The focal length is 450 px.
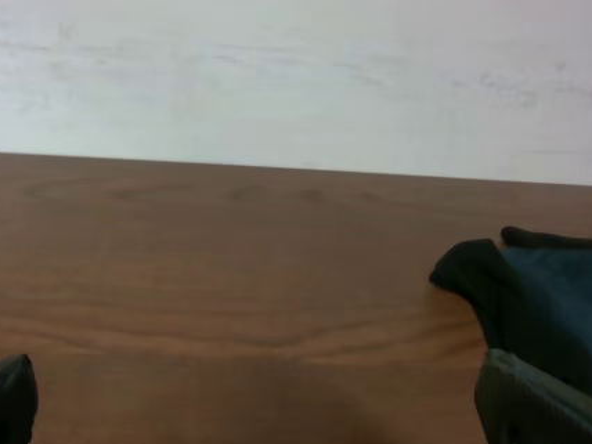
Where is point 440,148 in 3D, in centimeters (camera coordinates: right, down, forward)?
(18.9, -9.7, 61.4)

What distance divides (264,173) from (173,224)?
17.1 centimetres

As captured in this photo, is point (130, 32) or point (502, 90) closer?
point (130, 32)

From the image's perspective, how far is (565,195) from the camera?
2.092ft

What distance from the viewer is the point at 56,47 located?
1.642ft

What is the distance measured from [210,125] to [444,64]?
29.4 cm

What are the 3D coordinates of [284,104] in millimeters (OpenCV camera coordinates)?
(-16, -146, 561)

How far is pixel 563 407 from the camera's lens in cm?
7.6

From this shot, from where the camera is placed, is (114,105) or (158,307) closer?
(158,307)

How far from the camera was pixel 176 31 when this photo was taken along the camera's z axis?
50.5cm

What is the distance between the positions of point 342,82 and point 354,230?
0.190m

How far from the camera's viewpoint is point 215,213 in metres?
0.490

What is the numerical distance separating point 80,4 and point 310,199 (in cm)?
34.3

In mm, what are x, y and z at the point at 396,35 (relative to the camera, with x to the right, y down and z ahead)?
(115, -217, 536)

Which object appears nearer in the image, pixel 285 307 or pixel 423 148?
pixel 285 307

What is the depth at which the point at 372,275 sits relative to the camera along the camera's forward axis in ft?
1.397

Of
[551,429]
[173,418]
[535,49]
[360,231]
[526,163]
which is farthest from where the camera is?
[526,163]

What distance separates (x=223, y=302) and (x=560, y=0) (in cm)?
51.0

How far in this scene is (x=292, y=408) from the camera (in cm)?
28.8

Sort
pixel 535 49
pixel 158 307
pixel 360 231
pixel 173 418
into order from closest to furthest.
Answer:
1. pixel 173 418
2. pixel 158 307
3. pixel 360 231
4. pixel 535 49

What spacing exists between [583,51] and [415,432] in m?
0.515

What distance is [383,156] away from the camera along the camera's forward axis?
2.007 ft

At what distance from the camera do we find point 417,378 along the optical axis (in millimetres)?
326
